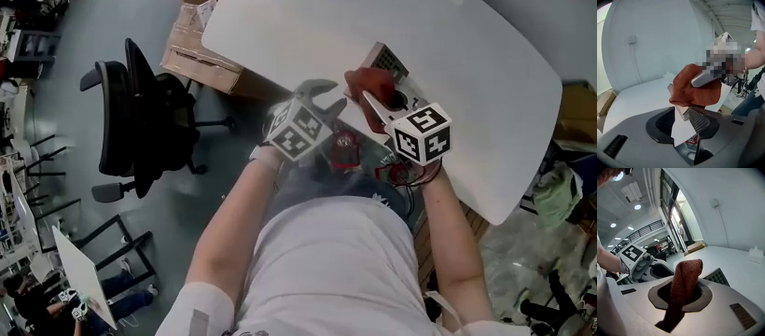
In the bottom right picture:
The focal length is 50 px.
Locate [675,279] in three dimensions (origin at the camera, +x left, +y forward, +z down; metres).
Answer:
(0.008, 0.072, 0.044)

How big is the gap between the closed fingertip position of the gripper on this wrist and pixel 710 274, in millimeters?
105

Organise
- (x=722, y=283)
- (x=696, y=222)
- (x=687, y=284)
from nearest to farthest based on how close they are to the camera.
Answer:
1. (x=687, y=284)
2. (x=722, y=283)
3. (x=696, y=222)

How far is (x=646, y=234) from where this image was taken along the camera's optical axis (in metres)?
4.001

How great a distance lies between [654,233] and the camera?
13.870 ft

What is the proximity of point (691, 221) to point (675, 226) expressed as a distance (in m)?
1.816

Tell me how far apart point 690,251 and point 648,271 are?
0.693 m

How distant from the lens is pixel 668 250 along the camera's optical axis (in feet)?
12.596

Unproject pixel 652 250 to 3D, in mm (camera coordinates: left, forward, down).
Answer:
(371, 589, -18)

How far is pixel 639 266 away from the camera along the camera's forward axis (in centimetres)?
11.8

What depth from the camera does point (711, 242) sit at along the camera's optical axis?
632 mm

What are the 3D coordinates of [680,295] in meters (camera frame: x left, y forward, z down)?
(0.001, 0.063, 0.067)

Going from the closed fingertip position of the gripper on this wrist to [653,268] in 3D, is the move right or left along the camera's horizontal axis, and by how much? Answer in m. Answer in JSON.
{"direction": "left", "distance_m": 0.088}

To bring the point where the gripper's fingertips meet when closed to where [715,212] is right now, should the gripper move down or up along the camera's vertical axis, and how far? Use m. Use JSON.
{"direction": "up", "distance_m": 0.468}

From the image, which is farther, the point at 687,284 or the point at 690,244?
the point at 690,244

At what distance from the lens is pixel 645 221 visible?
3.829m

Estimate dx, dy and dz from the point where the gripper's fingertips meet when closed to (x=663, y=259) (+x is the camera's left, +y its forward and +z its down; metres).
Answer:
(0.265, 0.636, 0.069)

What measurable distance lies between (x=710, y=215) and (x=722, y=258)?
0.502 metres

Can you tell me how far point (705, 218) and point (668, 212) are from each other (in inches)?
102.47

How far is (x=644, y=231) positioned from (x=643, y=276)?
18.128 ft

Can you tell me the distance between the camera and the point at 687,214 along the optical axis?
1.300 metres

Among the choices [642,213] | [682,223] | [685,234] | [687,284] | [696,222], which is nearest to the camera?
[687,284]

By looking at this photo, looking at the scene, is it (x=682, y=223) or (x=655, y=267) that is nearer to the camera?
(x=655, y=267)

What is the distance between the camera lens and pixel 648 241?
4.274 meters

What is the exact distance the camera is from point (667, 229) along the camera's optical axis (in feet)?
12.025

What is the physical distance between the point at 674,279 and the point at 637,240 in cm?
568.4
